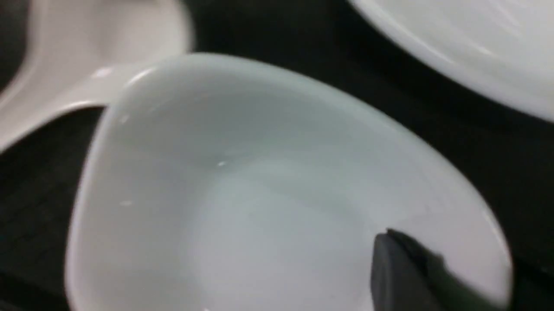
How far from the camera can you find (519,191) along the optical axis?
11.6 cm

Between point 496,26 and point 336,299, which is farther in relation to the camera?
point 336,299

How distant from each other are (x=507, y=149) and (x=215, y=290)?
4.02 inches

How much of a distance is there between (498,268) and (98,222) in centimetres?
11.1

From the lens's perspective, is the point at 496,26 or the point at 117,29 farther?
the point at 117,29

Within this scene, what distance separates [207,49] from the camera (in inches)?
5.05

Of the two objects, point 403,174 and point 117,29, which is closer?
point 403,174

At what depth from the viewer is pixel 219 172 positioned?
12.6 cm

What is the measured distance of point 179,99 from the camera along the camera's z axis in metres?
0.112

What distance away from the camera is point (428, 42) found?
0.312 ft

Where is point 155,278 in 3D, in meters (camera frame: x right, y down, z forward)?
(-0.042, 0.038, 0.128)

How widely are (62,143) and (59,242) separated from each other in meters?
0.043

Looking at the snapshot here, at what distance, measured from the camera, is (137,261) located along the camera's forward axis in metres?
0.125

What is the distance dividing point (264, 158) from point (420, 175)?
45 millimetres

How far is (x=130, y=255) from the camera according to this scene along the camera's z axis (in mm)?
125

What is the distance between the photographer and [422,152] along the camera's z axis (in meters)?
0.109

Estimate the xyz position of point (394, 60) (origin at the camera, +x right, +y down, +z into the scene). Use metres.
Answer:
(0.032, -0.030, 0.116)

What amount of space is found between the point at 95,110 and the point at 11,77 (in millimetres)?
37

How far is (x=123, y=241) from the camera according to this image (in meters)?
0.124

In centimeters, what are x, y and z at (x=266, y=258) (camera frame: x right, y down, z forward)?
(-0.6, 3.2, 12.9)

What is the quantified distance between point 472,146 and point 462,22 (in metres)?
0.036
